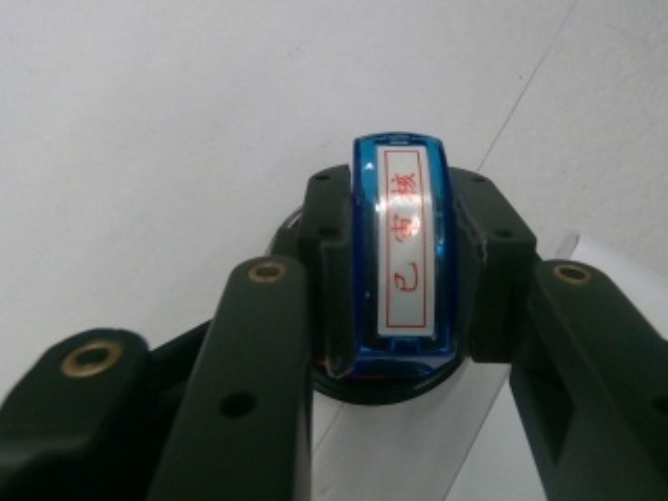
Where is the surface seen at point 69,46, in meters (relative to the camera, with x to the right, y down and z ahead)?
(-0.104, -0.080, 0.184)

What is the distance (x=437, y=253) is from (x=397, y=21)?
0.420 feet

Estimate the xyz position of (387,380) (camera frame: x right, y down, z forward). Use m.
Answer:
(0.015, 0.037, 0.127)

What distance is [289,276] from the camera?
8.0cm

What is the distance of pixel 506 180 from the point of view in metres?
0.16

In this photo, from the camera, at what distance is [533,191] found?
0.16 m

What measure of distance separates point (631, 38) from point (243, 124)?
0.533ft

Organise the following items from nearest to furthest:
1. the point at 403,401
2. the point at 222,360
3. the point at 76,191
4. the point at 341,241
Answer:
the point at 222,360 → the point at 341,241 → the point at 403,401 → the point at 76,191

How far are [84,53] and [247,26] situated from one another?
0.211ft

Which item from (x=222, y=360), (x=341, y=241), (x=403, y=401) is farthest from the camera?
(x=403, y=401)

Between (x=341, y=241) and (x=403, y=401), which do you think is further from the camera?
(x=403, y=401)

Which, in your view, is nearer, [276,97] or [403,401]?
[403,401]

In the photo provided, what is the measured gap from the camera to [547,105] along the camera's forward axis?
16.9cm

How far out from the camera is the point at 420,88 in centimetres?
17.3

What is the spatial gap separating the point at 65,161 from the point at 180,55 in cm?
5.9

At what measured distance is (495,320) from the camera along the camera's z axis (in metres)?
0.09

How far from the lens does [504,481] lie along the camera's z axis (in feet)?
0.42

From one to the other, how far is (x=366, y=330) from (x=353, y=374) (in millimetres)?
22

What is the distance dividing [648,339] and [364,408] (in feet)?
0.29

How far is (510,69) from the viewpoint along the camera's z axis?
0.17m

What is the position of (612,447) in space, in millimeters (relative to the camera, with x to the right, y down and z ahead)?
(33, 24, 51)

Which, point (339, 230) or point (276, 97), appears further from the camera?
point (276, 97)

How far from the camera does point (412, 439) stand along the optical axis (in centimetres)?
13.2
